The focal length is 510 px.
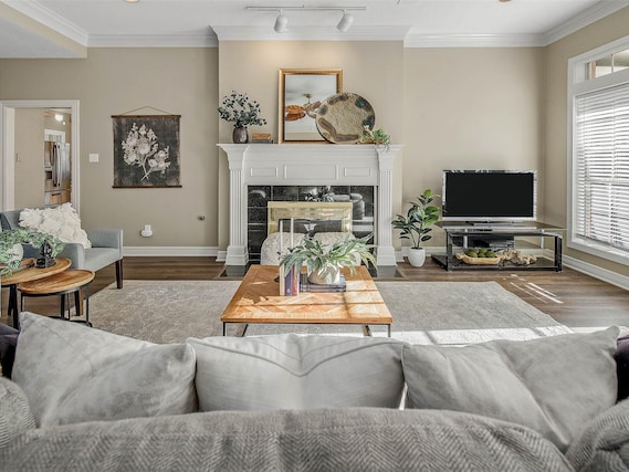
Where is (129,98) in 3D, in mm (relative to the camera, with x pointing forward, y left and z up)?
(6664, 2397, 1780)

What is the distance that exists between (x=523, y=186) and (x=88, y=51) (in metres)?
5.73

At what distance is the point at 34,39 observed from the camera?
5.64 metres

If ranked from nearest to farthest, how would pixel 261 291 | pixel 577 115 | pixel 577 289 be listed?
pixel 261 291 → pixel 577 289 → pixel 577 115

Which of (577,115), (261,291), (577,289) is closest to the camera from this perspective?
(261,291)

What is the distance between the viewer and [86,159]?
6.73 meters

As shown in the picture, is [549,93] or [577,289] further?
[549,93]

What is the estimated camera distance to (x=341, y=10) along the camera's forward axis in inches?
219

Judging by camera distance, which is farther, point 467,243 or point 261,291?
point 467,243

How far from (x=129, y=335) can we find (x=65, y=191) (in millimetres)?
7853

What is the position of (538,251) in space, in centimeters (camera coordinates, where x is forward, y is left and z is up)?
(656, -286, -20)

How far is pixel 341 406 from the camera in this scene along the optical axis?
0.90 m

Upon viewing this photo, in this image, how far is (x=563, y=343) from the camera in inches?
39.2

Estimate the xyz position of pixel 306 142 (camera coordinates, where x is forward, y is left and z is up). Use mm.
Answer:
(6355, 96, 1162)

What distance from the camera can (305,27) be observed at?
618cm

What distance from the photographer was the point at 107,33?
21.2 feet

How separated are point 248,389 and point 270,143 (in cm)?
552

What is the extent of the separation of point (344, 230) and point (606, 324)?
312 centimetres

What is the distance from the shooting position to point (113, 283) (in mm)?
5142

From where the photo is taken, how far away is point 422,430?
0.69 meters

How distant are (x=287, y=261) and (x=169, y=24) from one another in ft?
14.4

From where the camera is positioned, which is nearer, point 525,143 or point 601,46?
point 601,46

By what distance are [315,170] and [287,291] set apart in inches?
136
